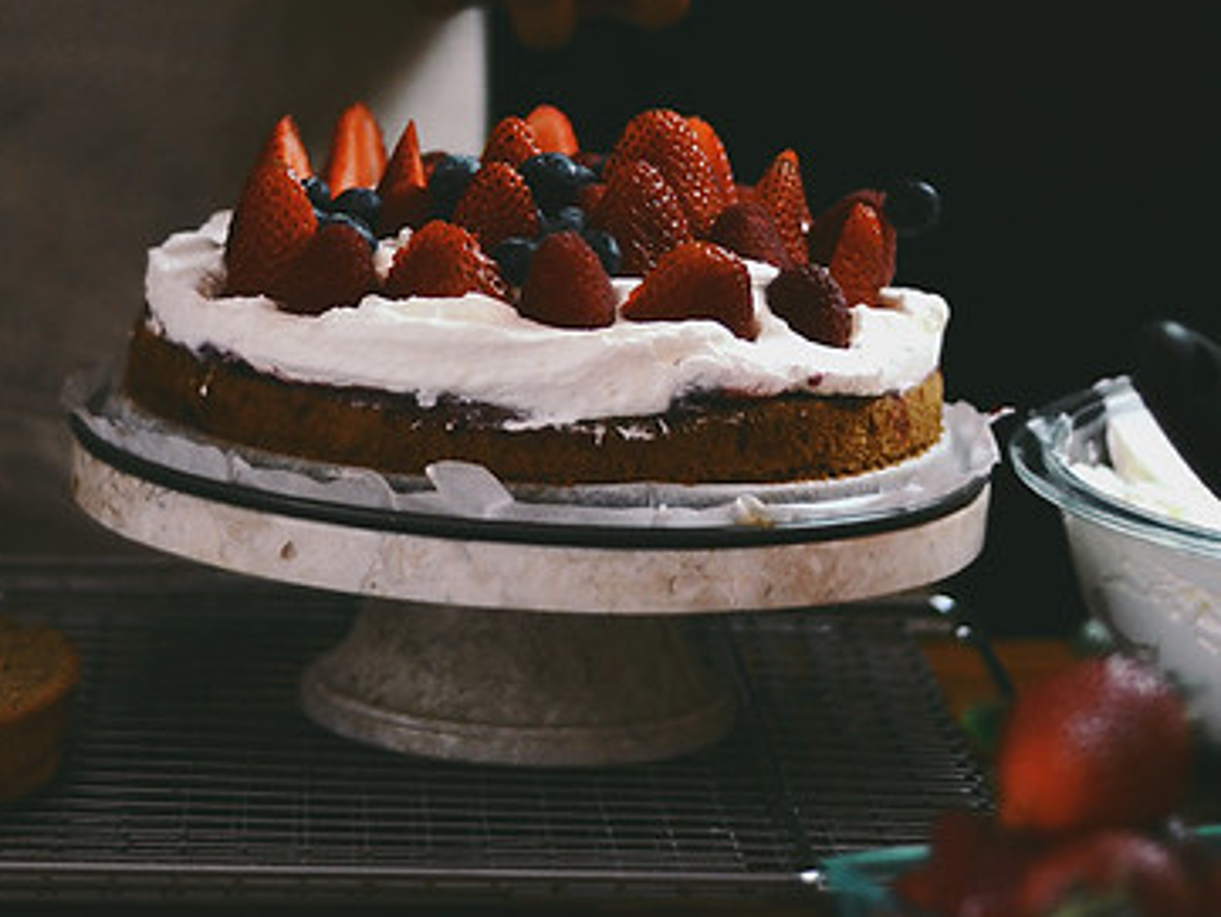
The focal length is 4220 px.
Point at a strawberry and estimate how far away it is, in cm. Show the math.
Location: (1094, 749)
Edge pixels: (999, 790), (1185, 708)
Size in the image = sqrt((1185 - 999)^2 + (790 - 708)^2) = 203 px
Actual size ≈ 4.4 cm
Distance from the camera = focal length * actual size / size in the image = 4220 * 4.4 / 203 = 91.5 cm
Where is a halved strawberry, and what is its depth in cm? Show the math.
Location: (265, 228)
Edge pixels: (241, 296), (282, 164)
Size in the image = sqrt((282 - 241)^2 + (296 - 164)^2) = 138 px
Actual size ≈ 4.2 cm
Distance from the camera = focal length * actual size / size in the image = 4220 * 4.2 / 138 = 128.4 cm
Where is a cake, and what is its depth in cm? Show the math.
Location: (542, 309)
Edge pixels: (150, 296), (941, 329)
Size in the image = sqrt((941 - 150)^2 + (329 - 296)^2) = 792 px
Actual size ≈ 23.6 cm
Distance from the camera = focal length * actual size / size in the image = 4220 * 23.6 / 792 = 125.7 cm
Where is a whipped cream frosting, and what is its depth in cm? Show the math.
Location: (525, 346)
Edge pixels: (153, 319), (931, 367)
Size in the image = sqrt((931 - 153)^2 + (367 - 319)^2) = 779 px
Actual size ≈ 22.7 cm
Distance from the camera = focal length * actual size / size in the image = 4220 * 22.7 / 779 = 123.0 cm
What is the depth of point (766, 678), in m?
1.33
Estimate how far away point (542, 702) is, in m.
1.25
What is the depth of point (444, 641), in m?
1.26
